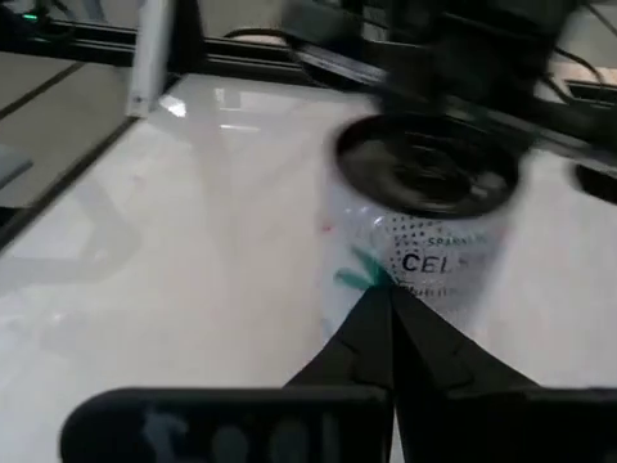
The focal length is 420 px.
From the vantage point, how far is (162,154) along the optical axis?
39.4 centimetres

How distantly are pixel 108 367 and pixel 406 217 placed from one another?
0.209m

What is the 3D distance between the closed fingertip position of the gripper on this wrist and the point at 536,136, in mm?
98

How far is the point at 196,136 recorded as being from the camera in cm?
41.5

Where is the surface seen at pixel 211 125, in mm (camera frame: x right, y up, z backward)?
(-97, 107, -431)

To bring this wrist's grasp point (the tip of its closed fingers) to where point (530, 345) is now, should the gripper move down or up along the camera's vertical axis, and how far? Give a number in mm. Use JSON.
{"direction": "down", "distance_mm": 51}

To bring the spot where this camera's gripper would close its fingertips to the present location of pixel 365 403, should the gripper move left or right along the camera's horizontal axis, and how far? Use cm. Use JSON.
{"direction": "left", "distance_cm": 1.6}

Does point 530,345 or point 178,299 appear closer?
point 530,345

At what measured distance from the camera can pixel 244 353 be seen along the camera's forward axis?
247 mm

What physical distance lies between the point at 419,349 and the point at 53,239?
32.0 cm

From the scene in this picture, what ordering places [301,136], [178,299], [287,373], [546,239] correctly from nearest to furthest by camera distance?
[287,373] → [178,299] → [546,239] → [301,136]

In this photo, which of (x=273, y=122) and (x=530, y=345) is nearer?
(x=530, y=345)

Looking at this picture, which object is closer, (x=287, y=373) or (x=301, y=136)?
(x=287, y=373)

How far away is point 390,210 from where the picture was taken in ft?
0.347

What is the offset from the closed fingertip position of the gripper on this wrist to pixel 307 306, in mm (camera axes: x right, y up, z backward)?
(-21, -29, -162)

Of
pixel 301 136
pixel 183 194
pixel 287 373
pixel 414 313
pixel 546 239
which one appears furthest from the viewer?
pixel 301 136

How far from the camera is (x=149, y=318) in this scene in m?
0.266

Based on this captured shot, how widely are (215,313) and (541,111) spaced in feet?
0.691

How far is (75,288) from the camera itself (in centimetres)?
28.4

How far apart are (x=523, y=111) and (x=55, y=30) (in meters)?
0.614

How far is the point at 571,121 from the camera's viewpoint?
0.147 m

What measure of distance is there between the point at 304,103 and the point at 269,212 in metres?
0.183

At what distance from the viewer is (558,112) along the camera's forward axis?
0.148 meters

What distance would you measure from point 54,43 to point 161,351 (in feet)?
1.567

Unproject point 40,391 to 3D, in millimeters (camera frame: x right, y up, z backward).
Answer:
(-142, -85, -233)

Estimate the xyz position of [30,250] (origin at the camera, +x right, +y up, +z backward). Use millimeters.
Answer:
(-194, -13, -310)

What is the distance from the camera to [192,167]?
379mm
